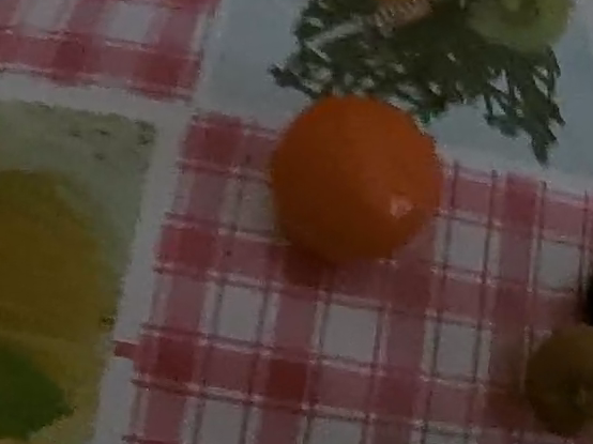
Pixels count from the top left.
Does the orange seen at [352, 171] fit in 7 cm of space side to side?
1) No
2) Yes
2) Yes

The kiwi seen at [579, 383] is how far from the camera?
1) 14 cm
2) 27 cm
1) 14 cm

